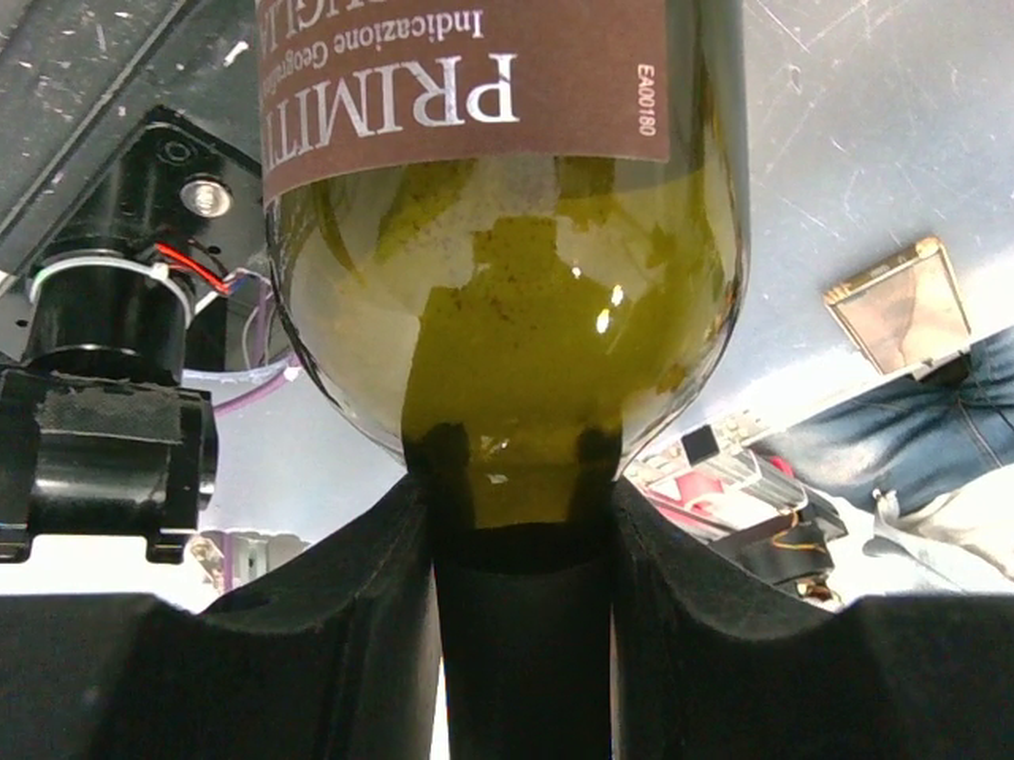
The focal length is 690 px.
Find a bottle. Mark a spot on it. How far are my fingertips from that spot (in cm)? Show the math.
Where the fingertips would meet: pixel (521, 468), depth: about 14.9 cm
Bottle: pixel (504, 141), depth: about 7.2 cm
Forward = object depth - fingertip depth = 7.2 - 14.9 = -7.7 cm
Right of the fingertips: about -0.1 cm
Down from the fingertips: about -4.4 cm
Straight-line distance = sqrt(forward^2 + right^2 + down^2) = sqrt((-7.7)^2 + (-0.1)^2 + (-4.4)^2) = 8.9 cm
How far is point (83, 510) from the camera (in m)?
0.226
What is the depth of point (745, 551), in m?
0.832
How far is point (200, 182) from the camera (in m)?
0.297
